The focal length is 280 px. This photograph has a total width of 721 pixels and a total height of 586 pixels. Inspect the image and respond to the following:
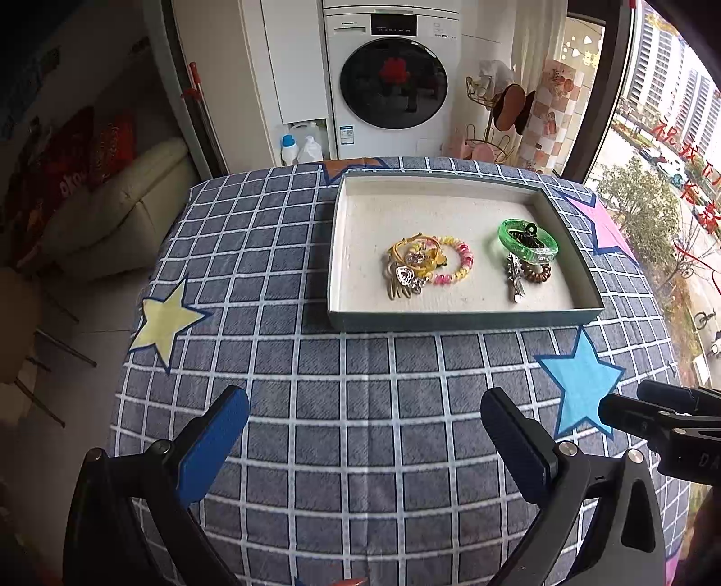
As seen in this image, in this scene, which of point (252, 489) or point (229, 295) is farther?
point (229, 295)

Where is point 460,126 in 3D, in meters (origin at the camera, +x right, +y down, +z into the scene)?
(0.492, -0.923, 1.132)

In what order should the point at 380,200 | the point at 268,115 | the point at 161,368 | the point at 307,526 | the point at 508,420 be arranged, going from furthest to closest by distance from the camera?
the point at 268,115, the point at 380,200, the point at 161,368, the point at 307,526, the point at 508,420

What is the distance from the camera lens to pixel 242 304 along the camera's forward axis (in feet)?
0.899

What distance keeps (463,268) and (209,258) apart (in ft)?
0.993

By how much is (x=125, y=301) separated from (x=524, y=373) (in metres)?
1.466

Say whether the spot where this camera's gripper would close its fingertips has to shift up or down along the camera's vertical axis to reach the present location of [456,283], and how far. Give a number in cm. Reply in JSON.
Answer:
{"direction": "up", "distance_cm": 6.0}

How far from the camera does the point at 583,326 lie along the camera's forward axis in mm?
241

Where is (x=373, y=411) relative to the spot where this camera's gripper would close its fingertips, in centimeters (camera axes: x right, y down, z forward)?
(0.8, 4.9, 8.4)

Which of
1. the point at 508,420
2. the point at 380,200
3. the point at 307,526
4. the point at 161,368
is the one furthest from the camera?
the point at 380,200

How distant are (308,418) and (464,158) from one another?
53.63 inches

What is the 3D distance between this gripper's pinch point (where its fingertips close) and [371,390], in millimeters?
99

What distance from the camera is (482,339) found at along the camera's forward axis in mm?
242

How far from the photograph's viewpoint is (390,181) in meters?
0.338

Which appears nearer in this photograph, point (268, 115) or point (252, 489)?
point (252, 489)

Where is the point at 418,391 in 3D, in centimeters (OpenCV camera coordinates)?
(4.6, 6.9, 22.1)

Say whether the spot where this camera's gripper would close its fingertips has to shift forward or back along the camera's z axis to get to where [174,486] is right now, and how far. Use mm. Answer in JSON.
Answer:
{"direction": "back", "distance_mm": 79}

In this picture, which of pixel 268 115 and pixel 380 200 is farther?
pixel 268 115

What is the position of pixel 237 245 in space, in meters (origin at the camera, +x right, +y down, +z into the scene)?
(-0.160, -0.080, 0.321)

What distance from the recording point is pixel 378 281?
10.94 inches

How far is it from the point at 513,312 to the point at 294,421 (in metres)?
0.207

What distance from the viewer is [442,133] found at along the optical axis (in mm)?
1175

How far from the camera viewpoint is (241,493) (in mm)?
177

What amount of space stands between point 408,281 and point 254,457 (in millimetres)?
214

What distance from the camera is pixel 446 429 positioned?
0.203m

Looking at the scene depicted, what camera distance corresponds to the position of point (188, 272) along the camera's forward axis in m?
0.303

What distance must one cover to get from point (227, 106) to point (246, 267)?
90.7cm
